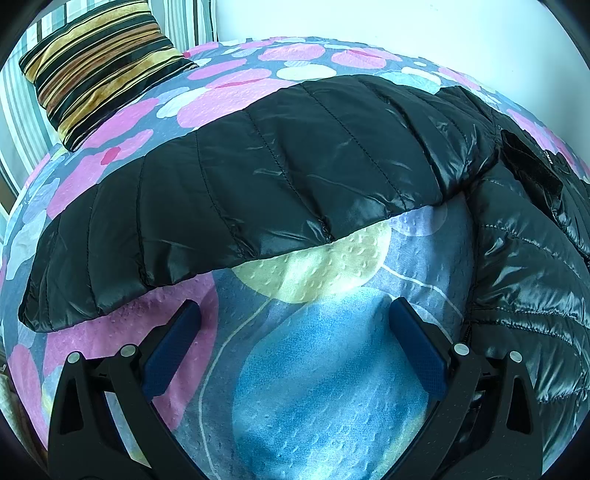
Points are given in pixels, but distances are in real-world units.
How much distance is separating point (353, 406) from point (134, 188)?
178 millimetres

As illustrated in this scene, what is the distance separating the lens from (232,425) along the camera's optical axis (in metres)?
0.07

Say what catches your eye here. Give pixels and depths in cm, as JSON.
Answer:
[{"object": "dotted bedspread", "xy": [313, 388], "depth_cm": 7.8}, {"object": "spread sleeve", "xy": [228, 192], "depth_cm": 12.2}]

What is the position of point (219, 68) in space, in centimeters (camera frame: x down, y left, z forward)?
(-37.8, 16.8, 38.1)

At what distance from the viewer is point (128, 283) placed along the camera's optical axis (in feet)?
0.30

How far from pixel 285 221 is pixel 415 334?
81mm

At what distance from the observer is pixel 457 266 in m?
0.11

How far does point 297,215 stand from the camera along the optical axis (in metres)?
0.12

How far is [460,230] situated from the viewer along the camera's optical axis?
123mm

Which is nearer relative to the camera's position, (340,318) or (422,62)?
(340,318)

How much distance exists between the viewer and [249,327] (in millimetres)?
94

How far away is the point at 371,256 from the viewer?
0.12 m

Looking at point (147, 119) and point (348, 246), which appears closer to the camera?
point (348, 246)

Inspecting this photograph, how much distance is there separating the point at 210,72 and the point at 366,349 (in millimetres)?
535

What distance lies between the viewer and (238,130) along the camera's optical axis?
0.15 metres

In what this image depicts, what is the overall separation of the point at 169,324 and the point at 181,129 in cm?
21.2

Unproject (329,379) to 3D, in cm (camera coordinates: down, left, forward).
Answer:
(5.8, -1.4, 8.0)

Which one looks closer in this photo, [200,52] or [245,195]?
[245,195]
